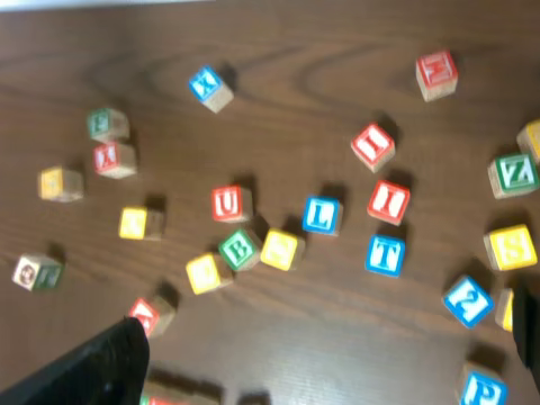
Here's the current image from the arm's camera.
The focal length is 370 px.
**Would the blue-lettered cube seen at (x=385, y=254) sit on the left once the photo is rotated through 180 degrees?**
yes

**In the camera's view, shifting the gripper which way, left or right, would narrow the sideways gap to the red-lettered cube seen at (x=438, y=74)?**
right

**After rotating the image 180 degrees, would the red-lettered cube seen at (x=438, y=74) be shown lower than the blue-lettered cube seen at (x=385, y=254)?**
yes

